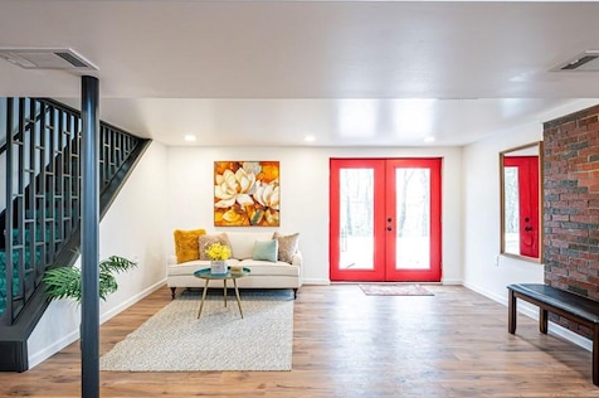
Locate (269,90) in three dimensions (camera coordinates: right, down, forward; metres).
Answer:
(-0.19, -0.68, 2.29)

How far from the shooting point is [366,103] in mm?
3472

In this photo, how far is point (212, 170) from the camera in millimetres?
6234

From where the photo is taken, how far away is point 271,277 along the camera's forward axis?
17.5ft

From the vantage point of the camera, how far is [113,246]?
14.3 ft

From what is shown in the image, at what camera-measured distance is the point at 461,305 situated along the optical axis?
16.2ft

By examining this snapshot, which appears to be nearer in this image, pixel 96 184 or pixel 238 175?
pixel 96 184

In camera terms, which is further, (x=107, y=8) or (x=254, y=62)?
(x=254, y=62)

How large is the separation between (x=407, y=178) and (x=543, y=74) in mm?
4380

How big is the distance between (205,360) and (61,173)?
7.90ft

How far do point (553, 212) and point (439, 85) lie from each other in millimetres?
2629

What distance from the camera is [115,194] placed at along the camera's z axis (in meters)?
4.38

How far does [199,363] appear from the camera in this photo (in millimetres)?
3088

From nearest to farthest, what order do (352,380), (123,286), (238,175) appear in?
(352,380) < (123,286) < (238,175)

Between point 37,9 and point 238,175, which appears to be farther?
point 238,175

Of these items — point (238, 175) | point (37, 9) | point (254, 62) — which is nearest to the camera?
point (37, 9)

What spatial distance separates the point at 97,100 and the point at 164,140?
3.73 m

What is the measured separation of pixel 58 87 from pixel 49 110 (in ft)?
5.62

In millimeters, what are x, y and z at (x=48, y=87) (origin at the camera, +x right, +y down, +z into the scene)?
(-1529, -678, 2196)

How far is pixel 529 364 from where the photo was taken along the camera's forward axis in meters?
3.13

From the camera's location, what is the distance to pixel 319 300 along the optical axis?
205 inches

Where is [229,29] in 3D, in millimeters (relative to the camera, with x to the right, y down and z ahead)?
(-278, -672, 1443)

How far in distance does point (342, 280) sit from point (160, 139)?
12.4 feet
